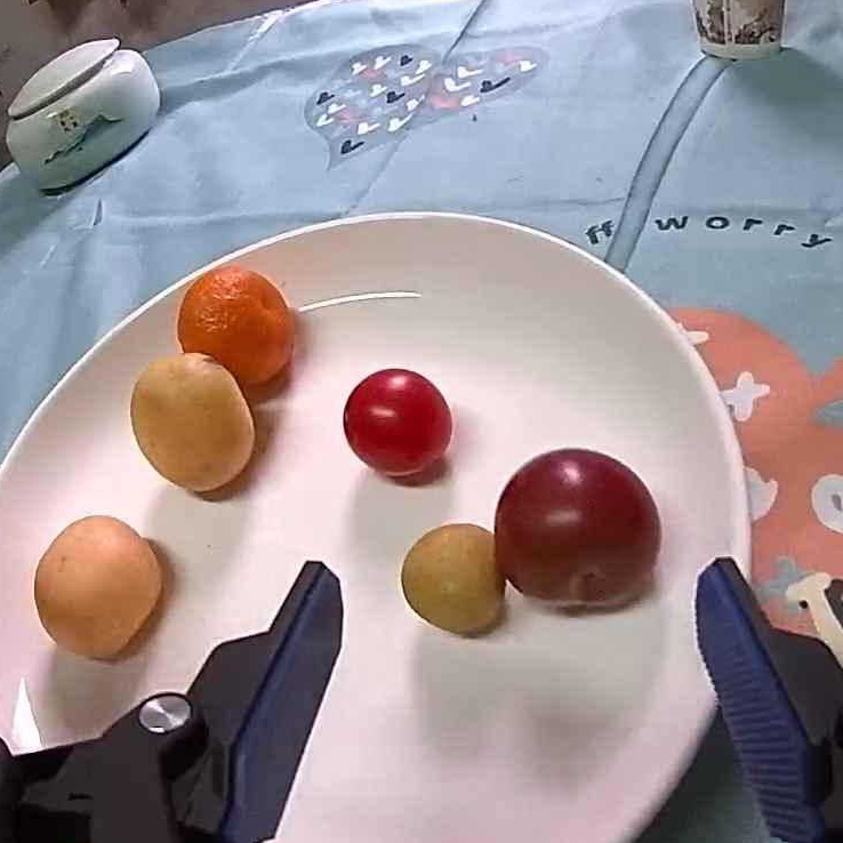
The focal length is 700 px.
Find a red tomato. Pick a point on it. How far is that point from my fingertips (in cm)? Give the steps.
Where the fingertips would meet: pixel (530, 589), depth ≈ 12.9 cm
Red tomato: pixel (396, 422), depth ≈ 20.0 cm
Forward = object depth - fingertip depth = 20.0 - 12.9 = 7.1 cm
Right of the fingertips ≈ -3.8 cm
Down from the fingertips ≈ -2.9 cm
Distance = sqrt(forward^2 + right^2 + down^2) = sqrt(7.1^2 + (-3.8)^2 + (-2.9)^2) = 8.6 cm
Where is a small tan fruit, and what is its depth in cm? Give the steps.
Pixel: (454, 578)
Edge pixels: (438, 528), (466, 638)
Size in the image = sqrt((466 - 438)^2 + (638 - 528)^2) = 114 px
Physical size ≈ 2.9 cm
Depth = focal length * physical size / size in the image = 700 * 2.9 / 114 = 17.8 cm
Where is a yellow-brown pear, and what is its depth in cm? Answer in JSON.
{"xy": [191, 422], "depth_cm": 20.4}
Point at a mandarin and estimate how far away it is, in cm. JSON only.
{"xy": [233, 324], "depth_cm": 23.0}
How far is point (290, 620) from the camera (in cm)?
9.6
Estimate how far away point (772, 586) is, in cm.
17.6
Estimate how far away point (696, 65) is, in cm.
37.1
